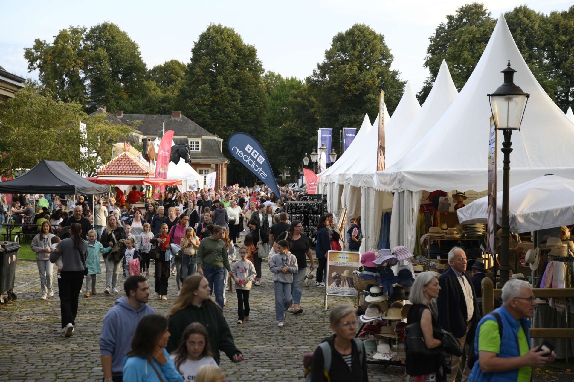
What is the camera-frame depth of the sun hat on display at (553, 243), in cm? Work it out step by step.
Edges: (539, 246), (561, 240)
True span parallel to the image plane: about 30.9 cm
Span in the image = sqrt((561 - 539)^2 + (246 - 240)^2) = 23 px
Focal length: about 630 px
Depth = focal length * true span / span in the image = 630 * 30.9 / 23 = 846.4 cm
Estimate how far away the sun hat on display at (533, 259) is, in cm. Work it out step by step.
Edges: (536, 247), (534, 270)
True span parallel to the image plane: about 33.0 cm
Span in the image = sqrt((536 - 534)^2 + (270 - 247)^2) = 23 px
Depth = focal length * true span / span in the image = 630 * 33.0 / 23 = 903.9 cm
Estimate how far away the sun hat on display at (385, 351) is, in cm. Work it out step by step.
Edges: (372, 355), (395, 355)
True span parallel to the image plane: about 28.8 cm
Span in the image = 395 - 372 = 23 px
Depth = focal length * true span / span in the image = 630 * 28.8 / 23 = 788.9 cm
